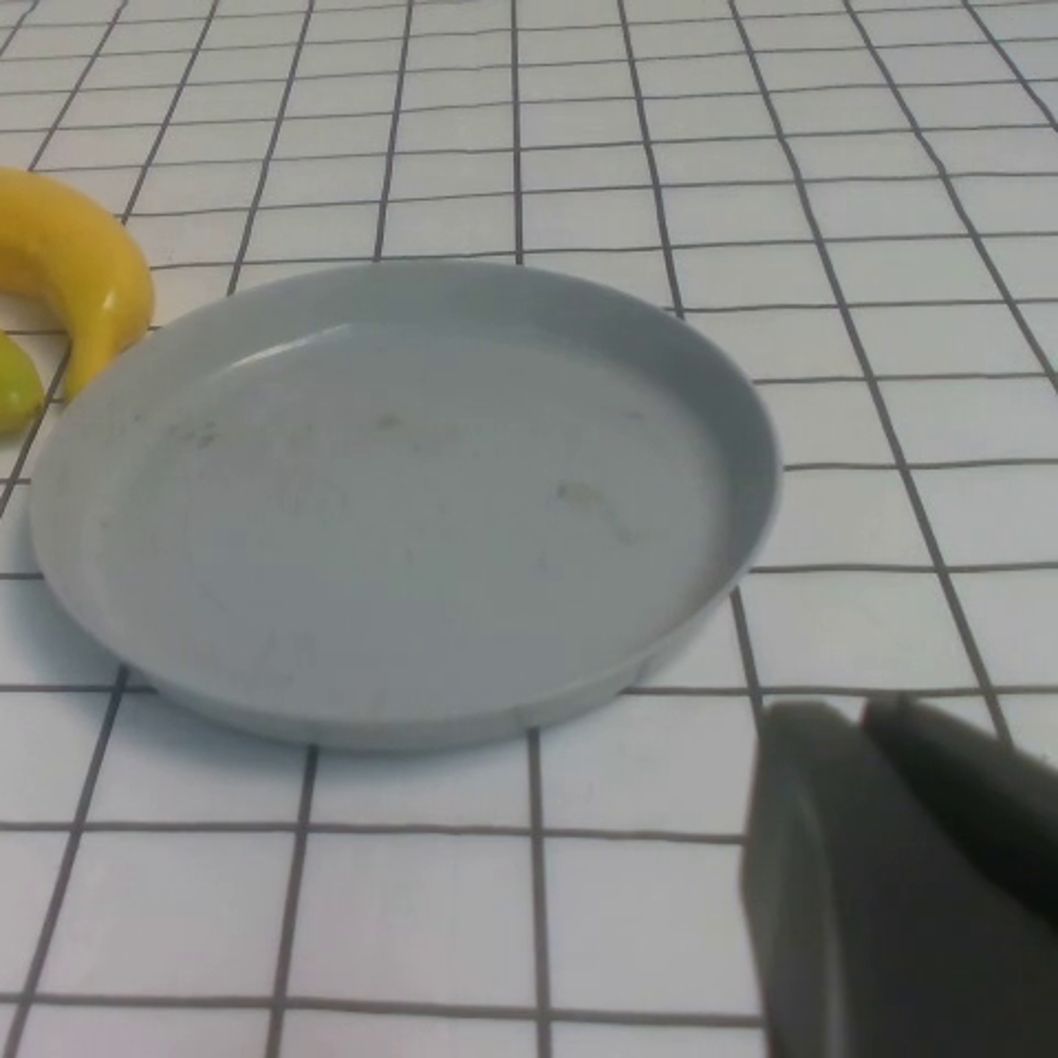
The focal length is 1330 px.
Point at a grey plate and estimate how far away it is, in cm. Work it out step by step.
Pixel: (397, 497)
Opposite edges: (31, 505), (776, 505)
Size in the image = 776 - 31 = 745 px
True size ≈ 18.4 cm
Distance from the camera = focal length × true size / size in the image = 1330 × 18.4 / 745 = 32.8 cm
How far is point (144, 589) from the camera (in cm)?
33.8
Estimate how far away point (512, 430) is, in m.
0.37
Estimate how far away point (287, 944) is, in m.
0.26
